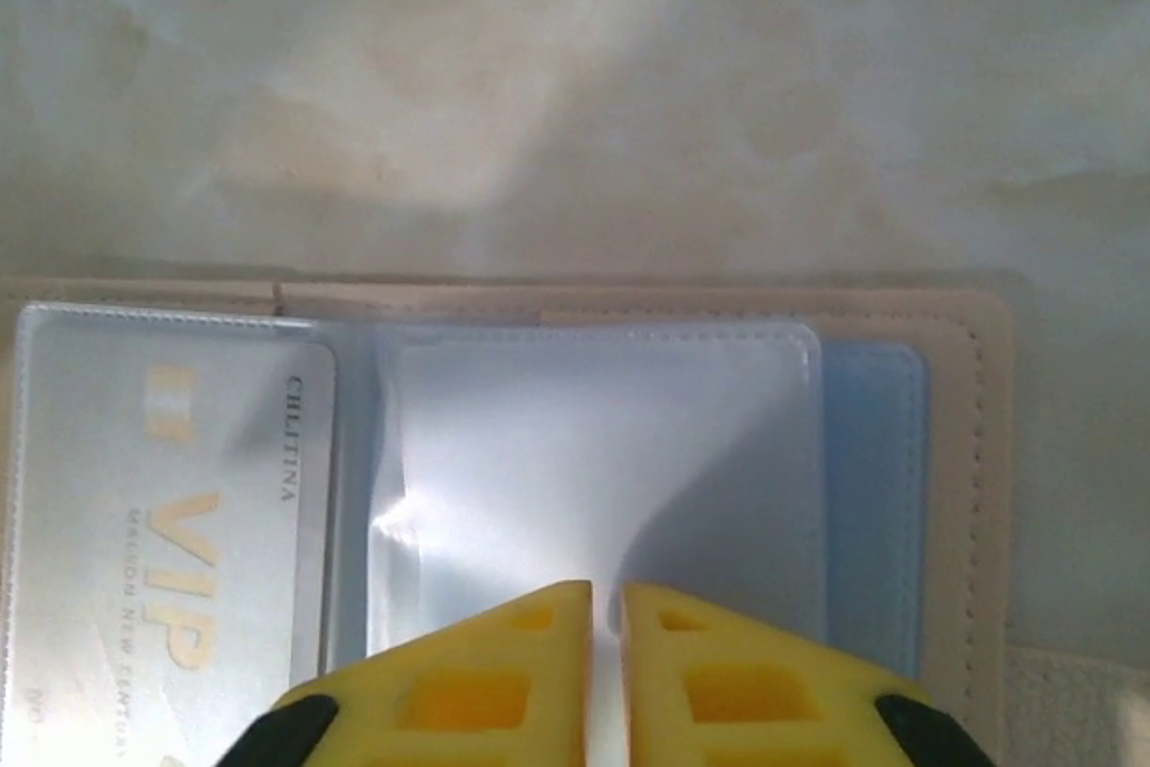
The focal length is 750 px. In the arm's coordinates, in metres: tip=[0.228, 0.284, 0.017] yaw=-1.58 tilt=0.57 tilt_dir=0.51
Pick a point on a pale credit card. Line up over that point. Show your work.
Pale credit card: at (174, 433)
Where the gripper would land: (627, 599)
Error right in the image ≈ -0.068 m
Error up in the image ≈ 0.022 m
Image right, in the arm's axes = (cos(yaw), sin(yaw)) = (cos(-1.58), sin(-1.58)) = (-0.009, -1.000)
Image up, in the arm's axes = (-sin(yaw), cos(yaw)) = (1.000, -0.009)
Move = error right × image right + error up × image up = -0.068 × (-0.009, -1.000) + 0.022 × (1.000, -0.009) = (0.023, 0.068) m
Target = tip + move = (0.228, 0.284) + (0.023, 0.068) = (0.251, 0.352) m
Distance to move = √(0.023² + 0.068²) = 0.072 m
Already lined up (within 0.02 m)? 0.072 ≥ 0.02, so no
